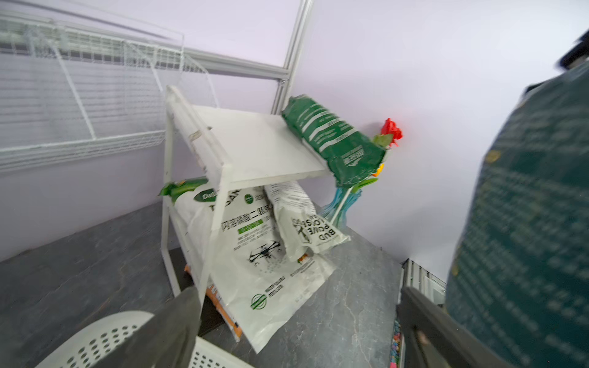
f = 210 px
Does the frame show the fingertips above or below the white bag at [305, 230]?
In the frame, the fingertips are below the white bag at [305, 230].

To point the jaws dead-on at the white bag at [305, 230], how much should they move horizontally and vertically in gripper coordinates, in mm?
The gripper should go 17 millimetres to the right and 176 millimetres down.

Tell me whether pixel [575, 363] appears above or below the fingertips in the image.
In the image, pixel [575, 363] is below the fingertips.

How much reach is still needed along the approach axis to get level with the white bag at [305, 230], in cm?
Still 25.9 centimetres.

